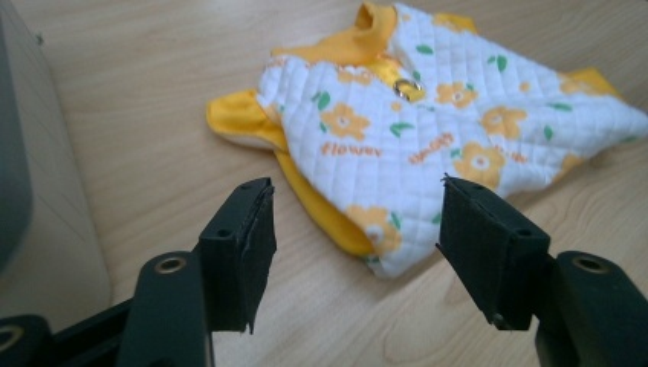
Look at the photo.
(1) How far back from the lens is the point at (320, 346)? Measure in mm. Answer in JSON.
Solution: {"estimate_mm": 153}
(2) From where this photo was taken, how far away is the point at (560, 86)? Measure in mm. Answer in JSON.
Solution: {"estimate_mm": 212}
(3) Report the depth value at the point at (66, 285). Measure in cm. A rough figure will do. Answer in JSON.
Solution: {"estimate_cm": 12}
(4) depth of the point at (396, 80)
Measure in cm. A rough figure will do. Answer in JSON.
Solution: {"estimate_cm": 24}
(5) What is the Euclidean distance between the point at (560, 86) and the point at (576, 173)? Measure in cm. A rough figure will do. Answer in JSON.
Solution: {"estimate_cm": 6}
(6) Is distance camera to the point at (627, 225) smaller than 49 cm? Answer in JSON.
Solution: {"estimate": true}
